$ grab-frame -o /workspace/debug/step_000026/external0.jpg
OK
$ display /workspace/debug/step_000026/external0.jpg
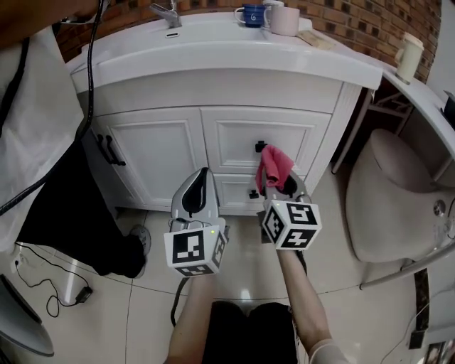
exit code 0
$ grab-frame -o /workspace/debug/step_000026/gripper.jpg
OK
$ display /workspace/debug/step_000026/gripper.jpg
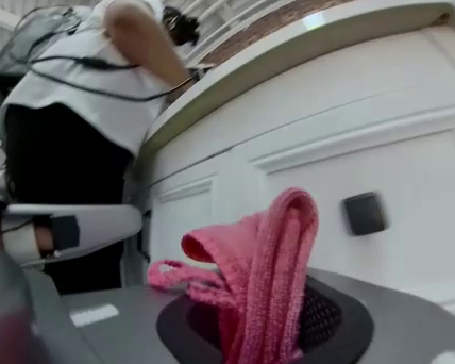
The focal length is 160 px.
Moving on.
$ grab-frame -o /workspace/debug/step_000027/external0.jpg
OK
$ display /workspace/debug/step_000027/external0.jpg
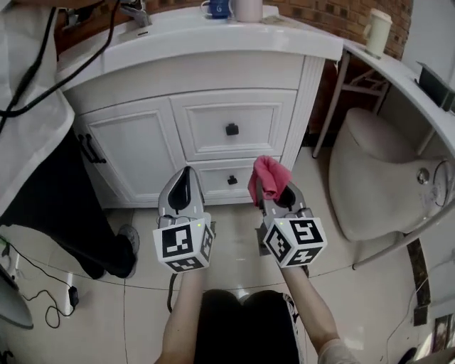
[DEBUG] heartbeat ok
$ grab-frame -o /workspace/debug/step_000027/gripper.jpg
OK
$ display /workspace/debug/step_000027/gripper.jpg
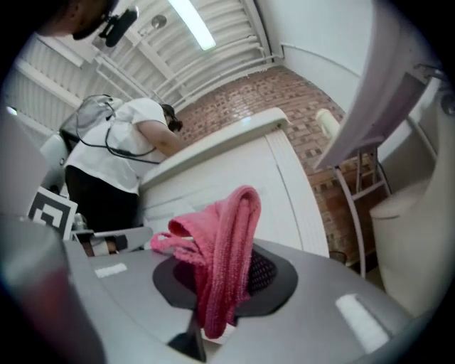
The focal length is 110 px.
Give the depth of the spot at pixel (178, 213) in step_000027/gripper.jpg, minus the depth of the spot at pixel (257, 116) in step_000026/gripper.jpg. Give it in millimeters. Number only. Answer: 103
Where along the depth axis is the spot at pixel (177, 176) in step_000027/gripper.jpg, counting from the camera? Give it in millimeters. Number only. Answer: 362
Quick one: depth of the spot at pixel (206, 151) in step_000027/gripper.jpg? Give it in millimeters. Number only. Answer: 305
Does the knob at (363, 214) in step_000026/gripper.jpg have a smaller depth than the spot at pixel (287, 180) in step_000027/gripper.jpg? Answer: yep
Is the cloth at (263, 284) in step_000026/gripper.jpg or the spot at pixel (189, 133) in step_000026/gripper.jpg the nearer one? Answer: cloth at (263, 284) in step_000026/gripper.jpg
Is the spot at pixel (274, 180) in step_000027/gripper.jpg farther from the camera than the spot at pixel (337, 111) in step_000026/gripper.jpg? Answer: yep
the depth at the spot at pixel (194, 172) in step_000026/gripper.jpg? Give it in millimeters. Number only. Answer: 279
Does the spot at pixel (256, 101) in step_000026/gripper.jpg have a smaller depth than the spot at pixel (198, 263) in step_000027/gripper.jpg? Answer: nope
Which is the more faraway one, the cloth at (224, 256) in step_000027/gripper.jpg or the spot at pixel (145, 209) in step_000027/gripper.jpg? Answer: spot at pixel (145, 209) in step_000027/gripper.jpg
